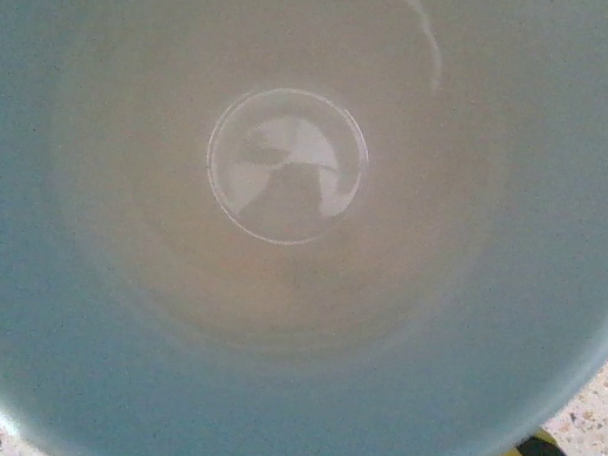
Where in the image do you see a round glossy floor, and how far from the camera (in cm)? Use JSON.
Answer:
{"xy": [287, 165], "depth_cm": 13.9}

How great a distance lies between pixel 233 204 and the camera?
13.8 cm

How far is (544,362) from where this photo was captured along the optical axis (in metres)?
0.043

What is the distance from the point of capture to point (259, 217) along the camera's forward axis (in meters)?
0.139

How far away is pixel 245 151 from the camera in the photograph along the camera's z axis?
13.8 cm

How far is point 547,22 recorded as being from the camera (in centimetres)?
6.2

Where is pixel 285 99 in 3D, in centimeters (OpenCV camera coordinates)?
(-0.6, -3.8, 13.6)

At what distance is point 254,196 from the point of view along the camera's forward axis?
0.139m

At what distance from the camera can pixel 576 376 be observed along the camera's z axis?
0.133 feet

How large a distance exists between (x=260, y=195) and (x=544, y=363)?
10.5 centimetres

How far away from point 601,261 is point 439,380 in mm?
21

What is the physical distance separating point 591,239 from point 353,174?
0.094m

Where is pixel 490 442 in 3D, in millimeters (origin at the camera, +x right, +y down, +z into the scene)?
(16, 19, 40)

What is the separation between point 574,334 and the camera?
0.142 feet
